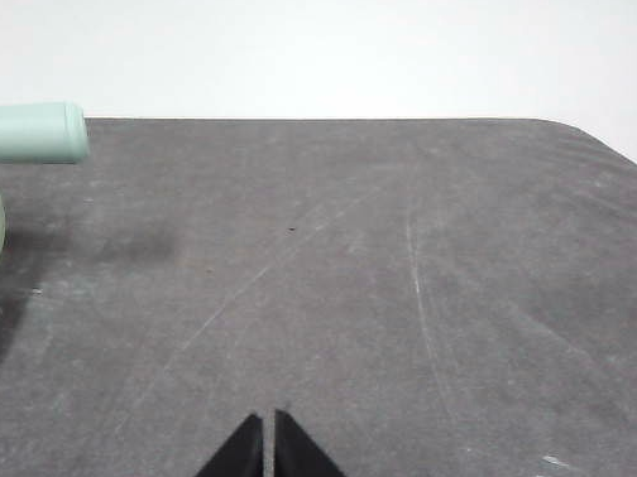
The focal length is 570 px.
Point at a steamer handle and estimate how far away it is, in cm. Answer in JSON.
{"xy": [4, 130], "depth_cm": 28.8}
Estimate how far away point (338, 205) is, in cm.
49.5
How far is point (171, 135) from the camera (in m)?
0.63
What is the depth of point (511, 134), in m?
0.68
